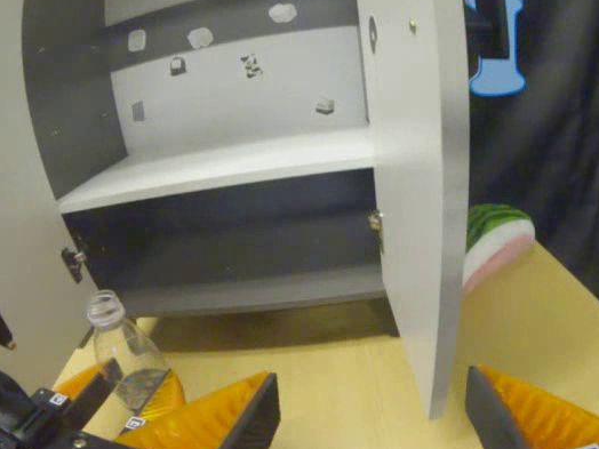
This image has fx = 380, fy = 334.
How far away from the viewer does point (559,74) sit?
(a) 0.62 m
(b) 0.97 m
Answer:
(a)
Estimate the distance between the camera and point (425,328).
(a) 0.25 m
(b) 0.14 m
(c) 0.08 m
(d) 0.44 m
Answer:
(a)
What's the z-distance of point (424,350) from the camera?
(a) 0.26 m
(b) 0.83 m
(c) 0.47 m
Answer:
(a)
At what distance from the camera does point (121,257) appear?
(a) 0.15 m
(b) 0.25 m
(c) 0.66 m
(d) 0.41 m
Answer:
(c)
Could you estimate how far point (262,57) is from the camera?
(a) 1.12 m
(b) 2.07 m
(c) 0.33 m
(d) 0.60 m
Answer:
(d)
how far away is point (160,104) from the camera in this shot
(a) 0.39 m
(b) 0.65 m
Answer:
(b)
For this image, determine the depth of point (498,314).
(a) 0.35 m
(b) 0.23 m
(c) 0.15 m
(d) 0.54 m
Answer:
(d)
